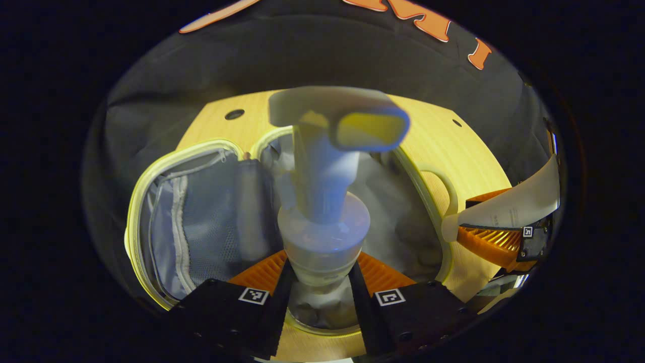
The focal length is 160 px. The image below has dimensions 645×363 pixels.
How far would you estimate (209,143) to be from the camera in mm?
207

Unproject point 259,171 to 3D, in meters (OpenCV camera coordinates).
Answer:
(-0.077, -0.017, 0.186)

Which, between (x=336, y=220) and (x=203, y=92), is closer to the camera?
(x=336, y=220)

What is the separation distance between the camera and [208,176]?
20.8 cm

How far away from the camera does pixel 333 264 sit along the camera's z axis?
0.09 meters

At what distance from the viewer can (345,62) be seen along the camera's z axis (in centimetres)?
33.2

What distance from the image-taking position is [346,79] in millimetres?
405

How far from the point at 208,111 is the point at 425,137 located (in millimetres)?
671

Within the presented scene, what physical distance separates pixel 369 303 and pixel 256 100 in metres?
0.53

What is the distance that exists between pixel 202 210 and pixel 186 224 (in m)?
0.04

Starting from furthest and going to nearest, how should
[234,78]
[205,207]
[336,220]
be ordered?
[234,78]
[205,207]
[336,220]

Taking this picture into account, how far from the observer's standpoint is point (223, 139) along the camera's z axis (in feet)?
0.69

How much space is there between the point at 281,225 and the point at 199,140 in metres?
0.38

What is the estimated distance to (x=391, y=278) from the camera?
0.287 feet

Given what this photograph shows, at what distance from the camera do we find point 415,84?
0.42 m

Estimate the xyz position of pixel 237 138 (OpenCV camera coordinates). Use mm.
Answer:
(-187, -115, 310)

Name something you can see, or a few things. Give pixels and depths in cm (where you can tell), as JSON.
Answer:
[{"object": "handle", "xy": [448, 185]}, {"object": "pump bottle", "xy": [322, 222], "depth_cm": 8.6}, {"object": "tabletop", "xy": [453, 146], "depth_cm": 38.2}, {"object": "zipped mesh pocket", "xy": [201, 222]}, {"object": "suitcase", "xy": [156, 222]}, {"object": "tube", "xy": [509, 206]}]

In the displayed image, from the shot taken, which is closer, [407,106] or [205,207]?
[205,207]
